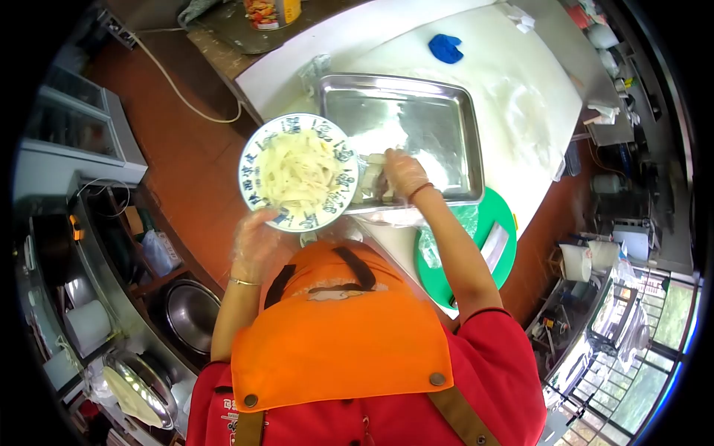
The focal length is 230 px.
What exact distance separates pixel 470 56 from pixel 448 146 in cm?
53.4

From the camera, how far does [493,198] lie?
646 mm

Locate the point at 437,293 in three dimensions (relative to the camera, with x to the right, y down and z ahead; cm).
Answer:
(23.3, 20.5, 63.5)

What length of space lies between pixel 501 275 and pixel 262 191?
30.83 inches

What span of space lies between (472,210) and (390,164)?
0.274m

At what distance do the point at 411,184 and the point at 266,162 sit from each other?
27.8 cm

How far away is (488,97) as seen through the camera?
2.234 ft

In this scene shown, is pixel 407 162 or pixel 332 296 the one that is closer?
pixel 332 296

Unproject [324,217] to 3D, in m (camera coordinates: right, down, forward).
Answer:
(-0.059, -0.014, 0.385)

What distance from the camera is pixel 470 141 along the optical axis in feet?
1.843

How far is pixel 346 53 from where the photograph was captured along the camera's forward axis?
1.741 ft

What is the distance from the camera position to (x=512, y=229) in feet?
2.197

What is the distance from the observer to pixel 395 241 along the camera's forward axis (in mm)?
665

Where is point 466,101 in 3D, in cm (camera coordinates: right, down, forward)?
(31.4, -36.6, 54.7)

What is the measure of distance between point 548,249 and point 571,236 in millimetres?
436

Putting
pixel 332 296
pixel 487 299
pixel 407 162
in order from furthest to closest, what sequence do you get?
pixel 407 162 > pixel 487 299 > pixel 332 296

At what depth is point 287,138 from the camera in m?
0.347

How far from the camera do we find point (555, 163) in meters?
0.756

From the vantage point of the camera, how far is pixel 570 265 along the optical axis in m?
1.489

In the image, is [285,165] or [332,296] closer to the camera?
[332,296]

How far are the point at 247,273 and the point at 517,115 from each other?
107.1 cm

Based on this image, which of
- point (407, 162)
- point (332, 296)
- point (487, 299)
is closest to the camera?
point (332, 296)
